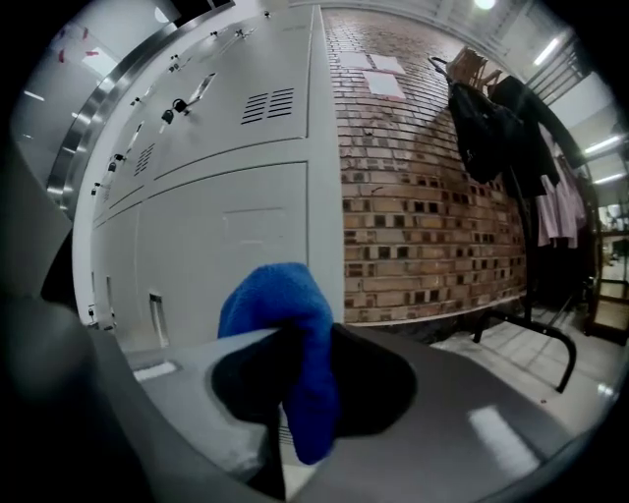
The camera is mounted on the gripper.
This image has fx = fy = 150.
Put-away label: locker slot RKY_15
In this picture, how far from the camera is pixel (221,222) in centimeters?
13.4 cm
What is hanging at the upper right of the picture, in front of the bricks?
A black bag
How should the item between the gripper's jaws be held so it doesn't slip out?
Pinch it firmly through a thick fold, since it is soft and can slide out if only an edge is caught.
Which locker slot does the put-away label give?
RKY_15
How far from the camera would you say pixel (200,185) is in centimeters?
14.0 cm
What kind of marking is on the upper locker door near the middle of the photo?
It has two groups of short, dark horizontal vent slots side by side.
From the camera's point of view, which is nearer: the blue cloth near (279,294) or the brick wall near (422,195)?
the blue cloth
